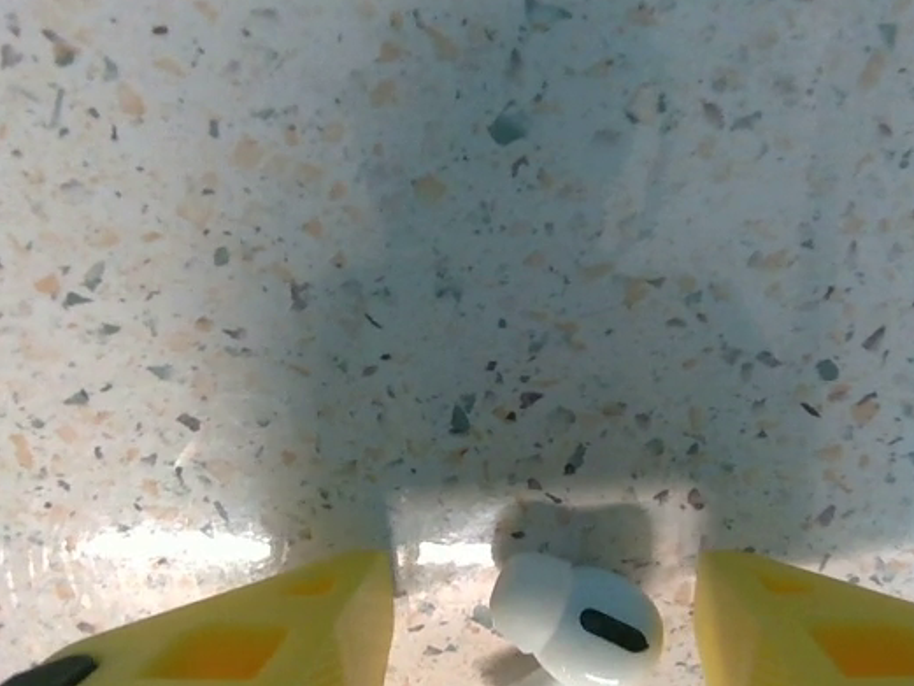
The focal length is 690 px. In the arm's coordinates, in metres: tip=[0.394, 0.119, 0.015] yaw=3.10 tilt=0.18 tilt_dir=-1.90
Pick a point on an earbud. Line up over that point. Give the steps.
Earbud: at (574, 627)
Going straight down, the gripper lands at: (542, 583)
Offset right in the picture ~ 0.003 m
Offset up in the picture ~ 0.001 m
Picture right, in the arm's axes = (cos(yaw), sin(yaw)) = (cos(3.10), sin(3.10)) = (-0.999, 0.042)
Picture up, in the arm's axes = (-sin(yaw), cos(yaw)) = (-0.042, -0.999)
Move = offset right * picture right + offset up * picture up = 0.003 * (-0.999, 0.042) + 0.001 * (-0.042, -0.999) = (-0.003, -0.001) m
Goal = tip + move = (0.394, 0.119) + (-0.003, -0.001) = (0.391, 0.118) m
Distance to move = sqrt((-0.003)**2 + (-0.001)**2) = 0.003 m
Already lined up (within 0.02 m)? 0.003 < 0.02, so yes
